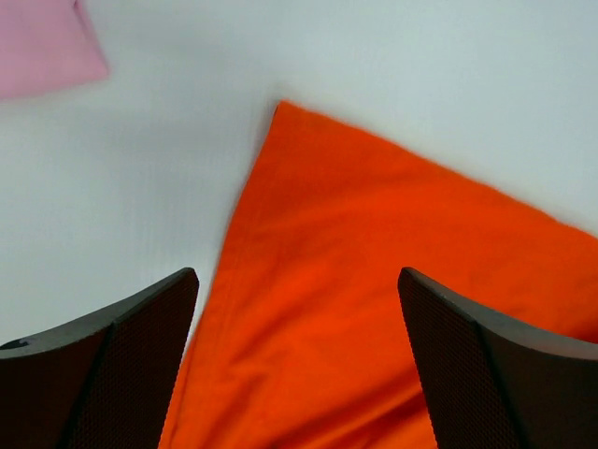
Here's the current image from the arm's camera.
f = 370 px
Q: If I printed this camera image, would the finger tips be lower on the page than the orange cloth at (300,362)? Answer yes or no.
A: No.
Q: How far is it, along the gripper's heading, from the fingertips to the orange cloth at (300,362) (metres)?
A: Roughly 0.018 m ahead of the tips.
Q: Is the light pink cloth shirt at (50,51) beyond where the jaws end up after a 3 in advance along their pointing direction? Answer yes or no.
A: yes
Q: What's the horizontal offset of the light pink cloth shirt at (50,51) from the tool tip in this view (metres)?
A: Estimate: 0.146 m to the left.
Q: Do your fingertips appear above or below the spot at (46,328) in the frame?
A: The fingertips appear above the spot at (46,328) in the frame.
